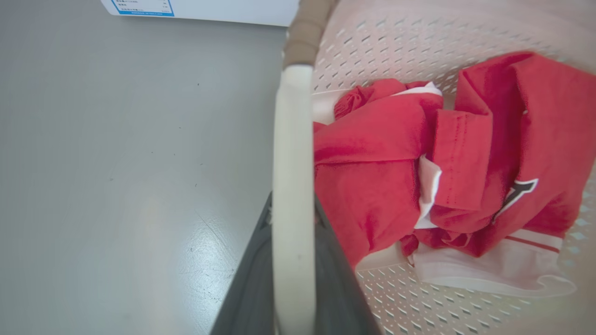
Report the depth value at point (115, 129). Measure in cm.
Answer:
21 centimeters
How far are point (130, 67) and point (409, 113) from each other? Measure in cm.
Answer:
26 centimeters
How far away from the viewer does point (393, 122) sit? Measure in cm.
Answer:
15 centimeters
So how far away from us is point (417, 164) in this picture? Measure in cm.
Answer:
16 centimeters
What's the range from the camera to point (409, 113)? Measure in cm.
Answer:
16 centimeters
In the actual world, point (497, 186) is how far from point (115, 57)? Measure in cm.
Answer:
36 centimeters
Distance of point (497, 186) from the lens? Measure in cm.
Answer:
17 centimeters
For this image, determine the depth of point (130, 67). Measure in cm.
Answer:
22 centimeters
